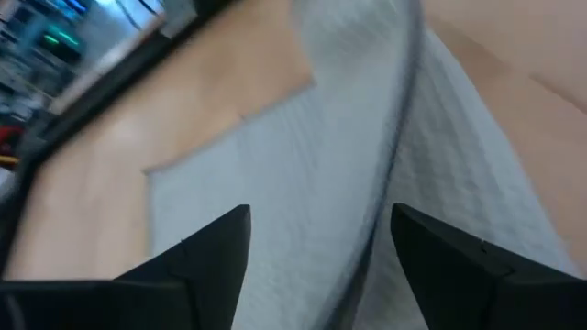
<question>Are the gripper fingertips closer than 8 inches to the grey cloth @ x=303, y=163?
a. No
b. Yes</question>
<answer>b.</answer>
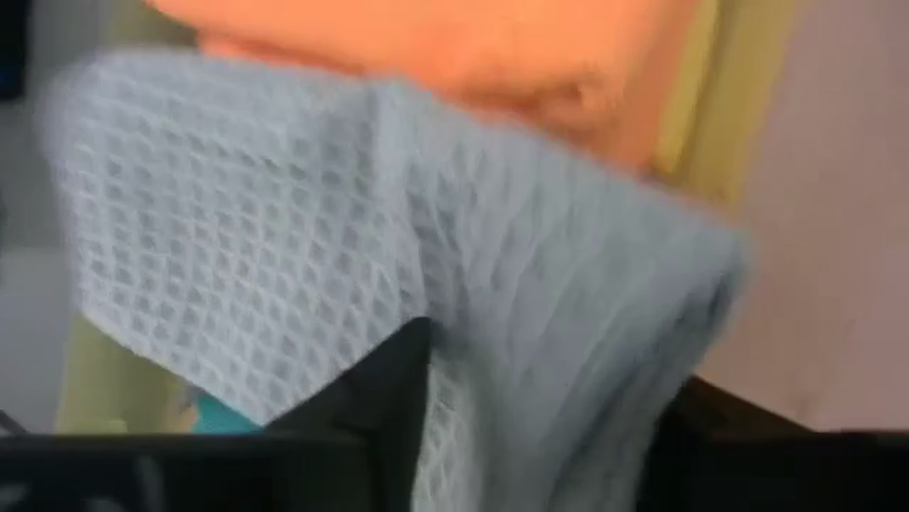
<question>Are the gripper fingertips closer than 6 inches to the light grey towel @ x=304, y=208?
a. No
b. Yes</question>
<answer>b.</answer>
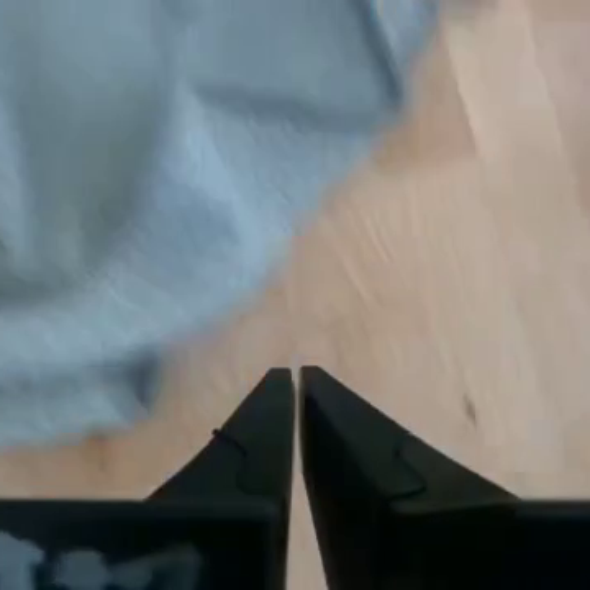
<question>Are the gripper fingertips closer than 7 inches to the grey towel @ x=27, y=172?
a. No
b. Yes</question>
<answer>b.</answer>
